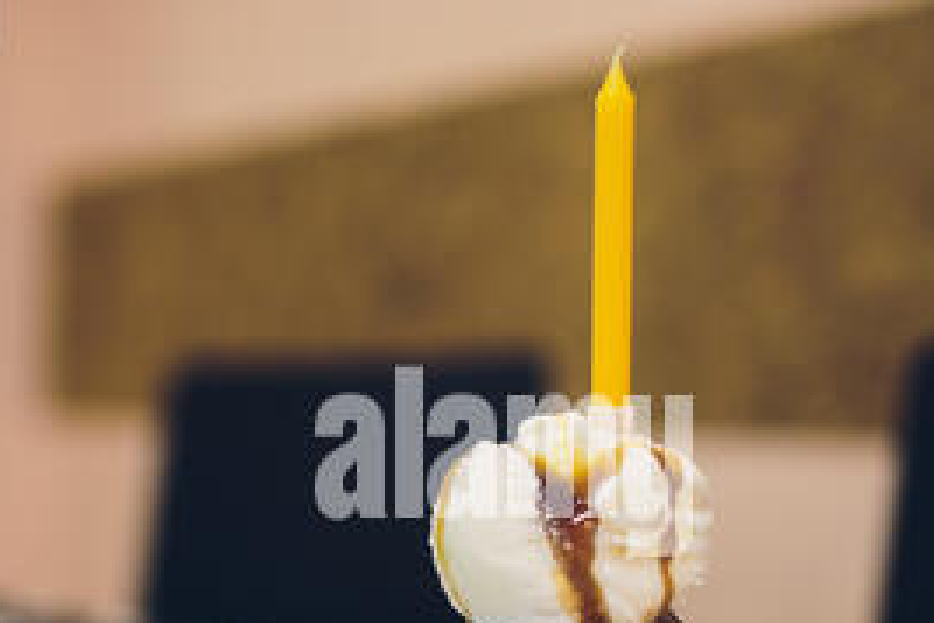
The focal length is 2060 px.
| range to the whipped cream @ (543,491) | 44.1 centimeters. |
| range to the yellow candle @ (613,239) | 40.7 centimeters. |
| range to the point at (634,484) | 44.1 centimeters. |
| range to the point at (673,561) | 44.6 centimeters. |
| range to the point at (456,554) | 44.9 centimeters. |
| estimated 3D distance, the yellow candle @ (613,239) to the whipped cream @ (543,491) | 6.1 centimeters. |
